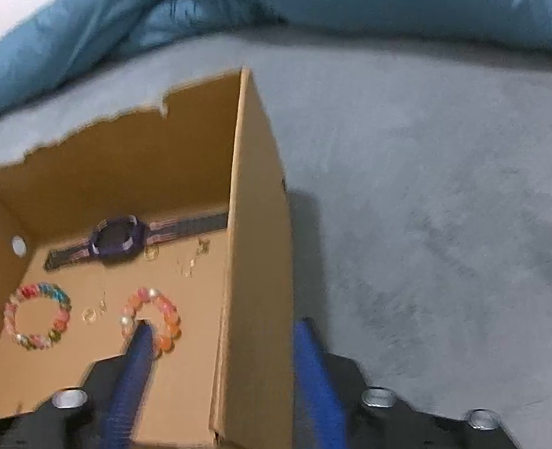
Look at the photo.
Which is at less depth: point column 139, row 125 or point column 72, row 10?

point column 139, row 125

Which of these two is further from the camera: point column 89, row 160, point column 242, row 196?

point column 89, row 160

depth check: point column 327, row 362 beyond point column 308, row 80? (yes/no)

no

